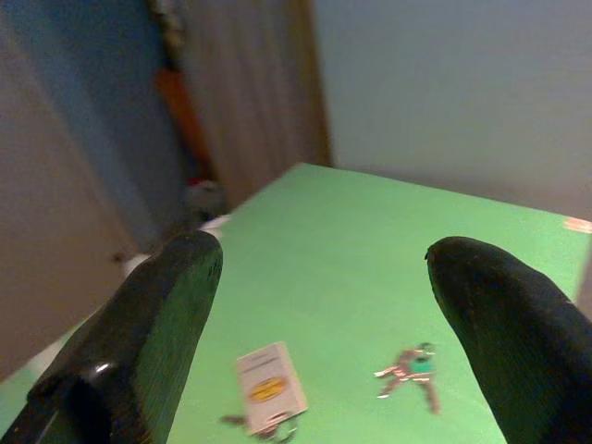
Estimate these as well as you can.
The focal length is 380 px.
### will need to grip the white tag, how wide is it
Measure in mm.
52 mm.

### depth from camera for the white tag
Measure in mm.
354 mm.

